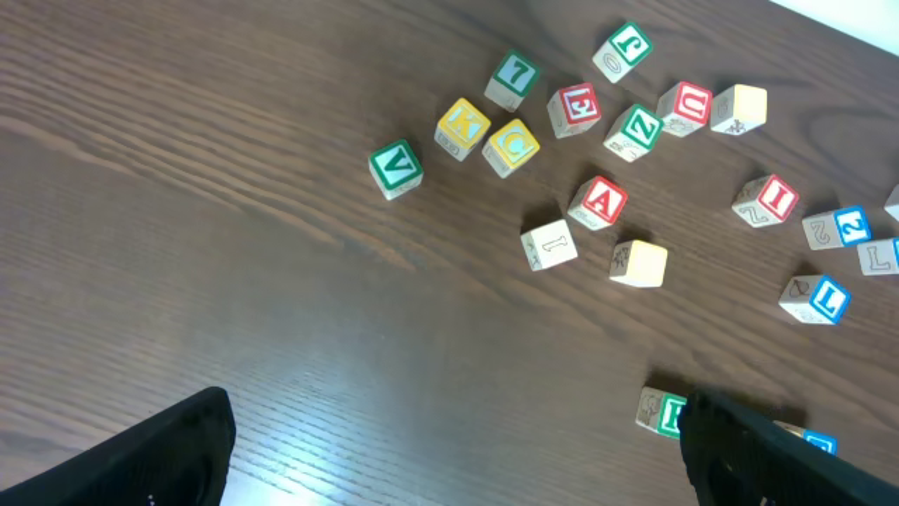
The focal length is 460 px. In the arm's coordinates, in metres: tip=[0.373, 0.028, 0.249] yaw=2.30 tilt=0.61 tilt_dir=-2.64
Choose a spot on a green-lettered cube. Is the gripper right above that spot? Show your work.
Green-lettered cube: pixel (395, 166)
Going straight down, the gripper lands at: (396, 341)
Gap right in the image ≈ -0.006 m
Gap up in the image ≈ 0.127 m
Image right, in the arm's axes = (cos(yaw), sin(yaw)) = (cos(2.30), sin(2.30)) = (-0.666, 0.746)
Image up, in the arm's axes = (-sin(yaw), cos(yaw)) = (-0.746, -0.666)
Move = gap right × image right + gap up × image up = -0.006 × (-0.666, 0.746) + 0.127 × (-0.746, -0.666) = (-0.091, -0.089) m
New position = tip + move = (0.373, 0.028) + (-0.091, -0.089) = (0.282, -0.061) m
Distance to move = √((-0.091)² + (-0.089)²) = 0.127 m
Lined up (within 0.02 m)? 0.127 ≥ 0.02, so no
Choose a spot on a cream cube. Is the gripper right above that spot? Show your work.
Cream cube: pixel (740, 104)
Going straight down, the gripper lands at: (396, 341)
Gap right in the image ≈ 0.277 m
Gap up in the image ≈ 0.198 m
Image right, in the arm's axes = (cos(yaw), sin(yaw)) = (cos(2.30), sin(2.30)) = (-0.666, 0.746)
Image up, in the arm's axes = (-sin(yaw), cos(yaw)) = (-0.746, -0.666)
Move = gap right × image right + gap up × image up = 0.277 × (-0.666, 0.746) + 0.198 × (-0.746, -0.666) = (-0.332, 0.075) m
New position = tip + move = (0.373, 0.028) + (-0.332, 0.075) = (0.041, 0.103) m
Distance to move = √((-0.332)² + 0.075²) = 0.340 m
Lined up (within 0.02 m)? 0.340 ≥ 0.02, so no
